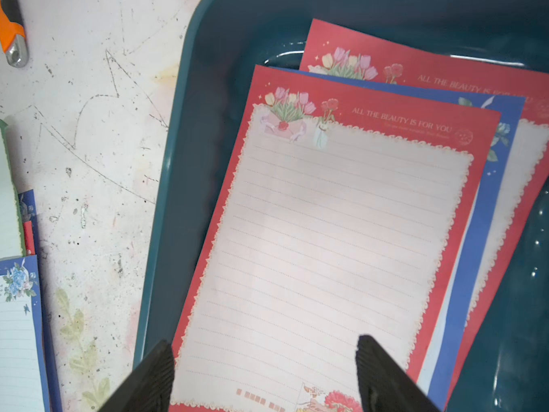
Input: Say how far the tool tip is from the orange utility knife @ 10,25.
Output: The straight-line distance between the gripper tips and the orange utility knife @ 10,25 is 41.1 cm.
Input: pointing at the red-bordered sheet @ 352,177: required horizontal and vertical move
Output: For the TCP to aim directly at the red-bordered sheet @ 352,177, the required in-plane correction is 6.5 cm to the right and 1.2 cm up.
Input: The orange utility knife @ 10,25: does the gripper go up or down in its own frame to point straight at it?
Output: For pointing at the orange utility knife @ 10,25, the required vertical shift in the gripper's frame is up.
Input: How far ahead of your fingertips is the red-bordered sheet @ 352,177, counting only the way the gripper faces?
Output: The along-axis distance from the fingertips to the red-bordered sheet @ 352,177 works out to 12.1 cm.
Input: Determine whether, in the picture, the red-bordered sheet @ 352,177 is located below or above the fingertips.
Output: In the picture, the red-bordered sheet @ 352,177 is above the fingertips.
